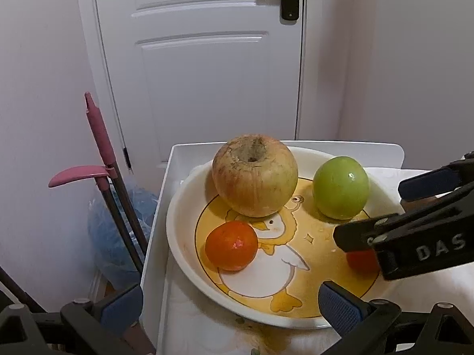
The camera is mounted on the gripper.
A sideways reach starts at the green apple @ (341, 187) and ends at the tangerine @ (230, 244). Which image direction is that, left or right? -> Left
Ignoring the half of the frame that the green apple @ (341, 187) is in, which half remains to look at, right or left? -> Left
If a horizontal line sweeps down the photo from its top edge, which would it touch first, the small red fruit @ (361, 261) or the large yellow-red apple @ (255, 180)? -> The large yellow-red apple
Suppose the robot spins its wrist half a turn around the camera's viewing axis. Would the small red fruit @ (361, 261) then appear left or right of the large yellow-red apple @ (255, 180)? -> Left
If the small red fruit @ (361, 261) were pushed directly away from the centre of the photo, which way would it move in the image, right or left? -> Right
